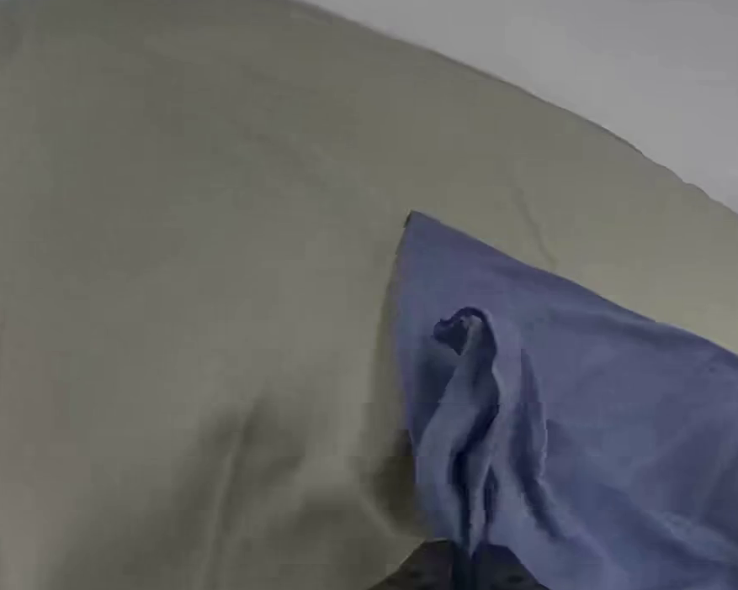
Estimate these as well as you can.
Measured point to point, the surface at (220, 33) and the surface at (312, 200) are 40.6cm apart.
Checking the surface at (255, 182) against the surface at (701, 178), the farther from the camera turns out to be the surface at (701, 178).
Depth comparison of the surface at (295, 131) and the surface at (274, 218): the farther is the surface at (295, 131).
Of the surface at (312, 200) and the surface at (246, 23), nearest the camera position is the surface at (312, 200).
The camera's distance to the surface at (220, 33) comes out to 57.4cm.
